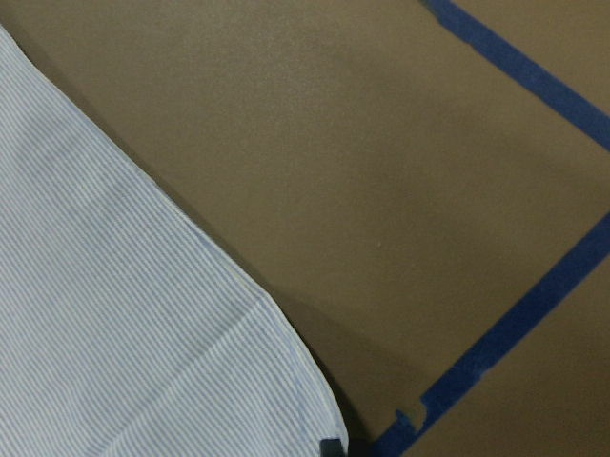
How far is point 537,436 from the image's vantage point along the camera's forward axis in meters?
0.155

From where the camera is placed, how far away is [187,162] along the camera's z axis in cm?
20.5

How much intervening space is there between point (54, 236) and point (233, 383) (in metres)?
0.116

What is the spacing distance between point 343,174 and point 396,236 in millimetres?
34

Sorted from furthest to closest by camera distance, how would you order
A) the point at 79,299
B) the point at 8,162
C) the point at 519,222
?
the point at 8,162 → the point at 79,299 → the point at 519,222

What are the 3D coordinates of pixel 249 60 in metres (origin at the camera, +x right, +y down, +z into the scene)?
(-0.026, -0.077, 0.203)

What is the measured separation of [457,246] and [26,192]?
0.210 metres

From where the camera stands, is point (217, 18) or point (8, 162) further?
point (8, 162)

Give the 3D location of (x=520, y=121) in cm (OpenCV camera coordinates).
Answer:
(8.2, -4.1, 16.9)

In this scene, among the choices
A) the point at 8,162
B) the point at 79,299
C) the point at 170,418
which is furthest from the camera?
the point at 8,162

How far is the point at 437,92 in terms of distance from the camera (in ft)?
0.587

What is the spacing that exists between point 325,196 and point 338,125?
31 mm

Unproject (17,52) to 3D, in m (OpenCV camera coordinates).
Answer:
(-0.156, -0.094, 0.237)

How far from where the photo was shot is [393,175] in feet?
0.589

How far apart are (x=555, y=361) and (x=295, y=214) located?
11.2 centimetres

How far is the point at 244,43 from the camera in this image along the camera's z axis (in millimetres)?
204

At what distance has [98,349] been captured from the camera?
0.661 feet

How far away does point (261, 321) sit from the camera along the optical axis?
0.604 ft

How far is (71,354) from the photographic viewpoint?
0.205 metres

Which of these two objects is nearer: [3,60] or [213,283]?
[213,283]

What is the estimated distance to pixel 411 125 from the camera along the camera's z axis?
0.180 meters

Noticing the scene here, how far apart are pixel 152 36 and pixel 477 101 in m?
0.157
